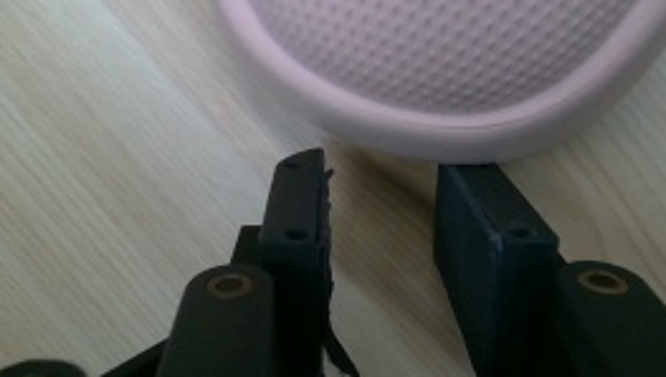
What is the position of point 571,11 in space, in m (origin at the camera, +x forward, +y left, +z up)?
(0.068, -0.030, 0.022)

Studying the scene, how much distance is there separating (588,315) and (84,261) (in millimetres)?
106

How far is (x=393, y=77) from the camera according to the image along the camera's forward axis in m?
0.077

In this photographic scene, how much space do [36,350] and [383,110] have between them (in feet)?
0.345

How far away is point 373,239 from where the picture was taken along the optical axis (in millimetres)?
116

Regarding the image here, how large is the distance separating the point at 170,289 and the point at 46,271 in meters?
0.030

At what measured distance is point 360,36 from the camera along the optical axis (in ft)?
0.285

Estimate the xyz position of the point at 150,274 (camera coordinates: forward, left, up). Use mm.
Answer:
(124, 41, -19)

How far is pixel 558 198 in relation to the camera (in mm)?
109

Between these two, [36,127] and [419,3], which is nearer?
[419,3]

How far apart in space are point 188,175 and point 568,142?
0.079 meters

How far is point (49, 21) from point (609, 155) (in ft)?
0.397

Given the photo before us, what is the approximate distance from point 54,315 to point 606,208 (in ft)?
0.403

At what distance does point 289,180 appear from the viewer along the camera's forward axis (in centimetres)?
8.4

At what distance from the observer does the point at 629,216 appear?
0.354 feet

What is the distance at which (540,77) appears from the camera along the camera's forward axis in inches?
2.78

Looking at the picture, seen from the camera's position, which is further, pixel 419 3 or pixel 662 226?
pixel 662 226

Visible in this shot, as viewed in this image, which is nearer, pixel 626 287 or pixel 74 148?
pixel 626 287

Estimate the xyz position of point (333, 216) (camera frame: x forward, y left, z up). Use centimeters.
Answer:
(11.6, 0.0, -0.6)

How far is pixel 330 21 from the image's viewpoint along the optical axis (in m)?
0.088

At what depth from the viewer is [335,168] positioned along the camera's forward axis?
11.5cm
